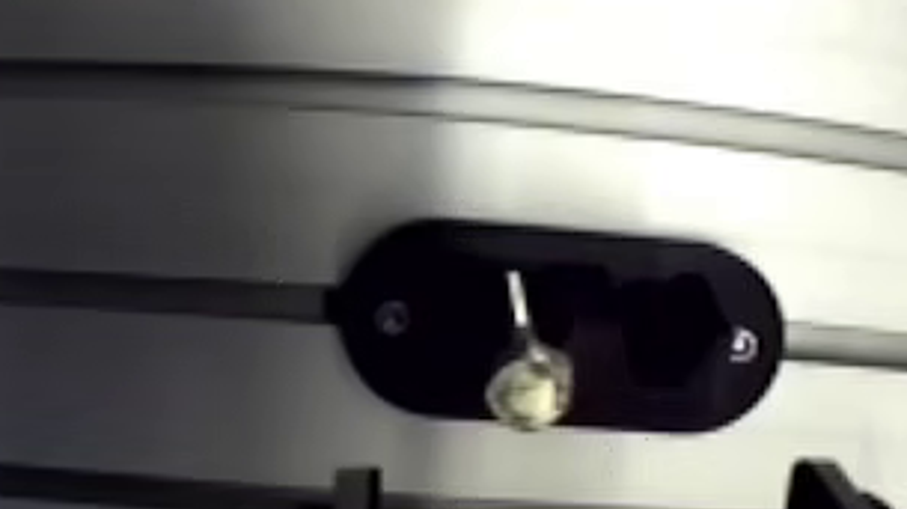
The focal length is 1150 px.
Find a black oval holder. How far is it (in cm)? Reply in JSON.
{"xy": [655, 308], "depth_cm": 23.9}
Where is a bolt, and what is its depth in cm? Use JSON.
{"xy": [394, 314], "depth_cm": 25.6}
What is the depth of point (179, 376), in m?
0.271
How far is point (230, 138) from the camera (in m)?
0.257
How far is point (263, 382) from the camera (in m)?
0.272
